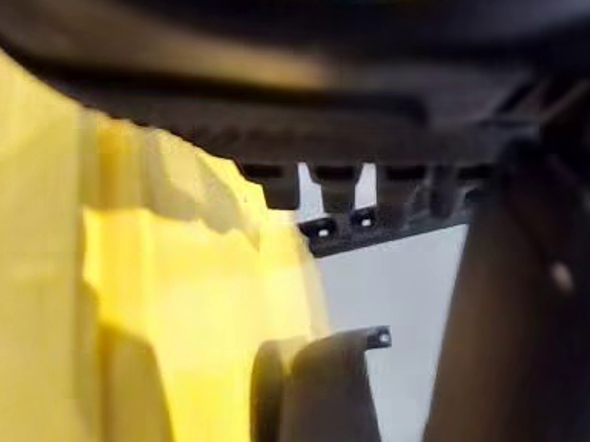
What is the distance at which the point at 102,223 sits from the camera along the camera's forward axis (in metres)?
0.095

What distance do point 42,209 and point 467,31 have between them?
0.080 meters

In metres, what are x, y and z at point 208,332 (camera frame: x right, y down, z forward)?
(-0.022, 0.029, 0.121)

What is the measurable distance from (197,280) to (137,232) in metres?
0.026

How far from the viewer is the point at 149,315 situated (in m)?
0.098

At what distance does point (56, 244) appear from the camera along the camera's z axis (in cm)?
8.9

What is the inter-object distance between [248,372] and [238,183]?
2.99 inches

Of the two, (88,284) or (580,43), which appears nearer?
(580,43)

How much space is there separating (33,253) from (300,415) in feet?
0.288

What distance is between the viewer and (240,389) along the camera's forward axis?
0.441 ft

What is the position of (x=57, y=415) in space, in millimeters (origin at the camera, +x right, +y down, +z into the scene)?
(-43, 36, 90)

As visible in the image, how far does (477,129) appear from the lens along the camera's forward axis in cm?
5.5

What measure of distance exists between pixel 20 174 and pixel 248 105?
58 mm

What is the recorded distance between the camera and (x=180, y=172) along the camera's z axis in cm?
12.8

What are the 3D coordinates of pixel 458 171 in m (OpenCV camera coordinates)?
(0.030, -0.009, 0.081)

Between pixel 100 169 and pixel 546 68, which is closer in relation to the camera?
pixel 546 68

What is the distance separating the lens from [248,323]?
0.157 metres

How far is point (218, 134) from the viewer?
2.59 inches

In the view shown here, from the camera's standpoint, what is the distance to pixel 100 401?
9.3 cm

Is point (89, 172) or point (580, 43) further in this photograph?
point (89, 172)
